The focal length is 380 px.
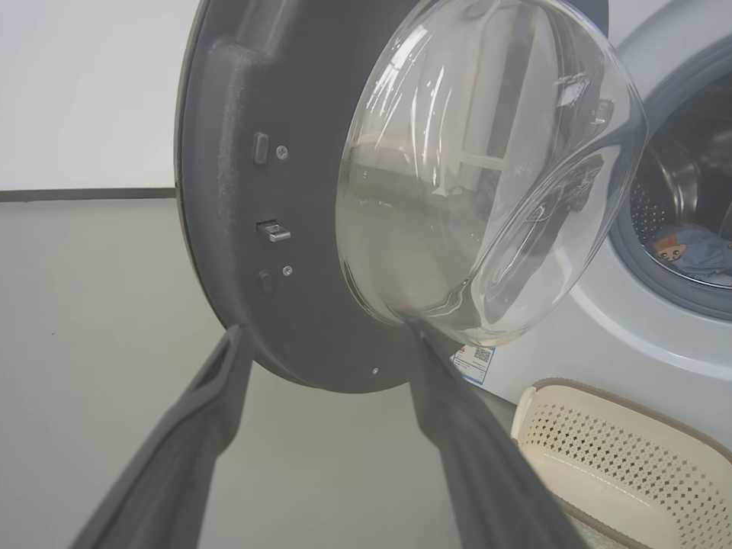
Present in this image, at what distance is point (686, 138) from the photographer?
68.4 centimetres

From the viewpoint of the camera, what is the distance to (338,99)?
21.2 centimetres

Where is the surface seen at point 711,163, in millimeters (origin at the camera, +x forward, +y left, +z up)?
(691, -628, 202)

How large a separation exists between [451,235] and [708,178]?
0.747 metres

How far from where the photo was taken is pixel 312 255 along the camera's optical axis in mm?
255

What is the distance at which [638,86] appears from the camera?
1.429 ft

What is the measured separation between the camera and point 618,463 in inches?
23.26

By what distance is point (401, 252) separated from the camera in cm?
26.0

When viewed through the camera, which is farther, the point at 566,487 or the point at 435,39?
the point at 566,487

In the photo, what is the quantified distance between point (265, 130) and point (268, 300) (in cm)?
11.0

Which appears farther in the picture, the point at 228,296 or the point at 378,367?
the point at 378,367

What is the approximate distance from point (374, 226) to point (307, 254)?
0.050m

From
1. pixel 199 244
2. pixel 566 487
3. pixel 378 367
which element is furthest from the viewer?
pixel 566 487

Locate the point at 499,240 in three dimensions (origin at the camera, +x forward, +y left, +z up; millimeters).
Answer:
(259, -90, 23)

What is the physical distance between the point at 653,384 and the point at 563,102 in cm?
49.1

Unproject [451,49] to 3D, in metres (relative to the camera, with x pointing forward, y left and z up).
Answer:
(0.224, -0.052, 0.136)

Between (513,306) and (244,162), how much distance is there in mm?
211

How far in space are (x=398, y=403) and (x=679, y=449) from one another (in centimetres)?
40.9

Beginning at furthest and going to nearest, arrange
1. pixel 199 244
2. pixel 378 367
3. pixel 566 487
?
pixel 566 487 → pixel 378 367 → pixel 199 244

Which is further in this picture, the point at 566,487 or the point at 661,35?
the point at 566,487

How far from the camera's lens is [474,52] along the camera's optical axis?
226mm

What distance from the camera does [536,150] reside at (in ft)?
0.830

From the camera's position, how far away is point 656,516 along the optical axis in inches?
21.57
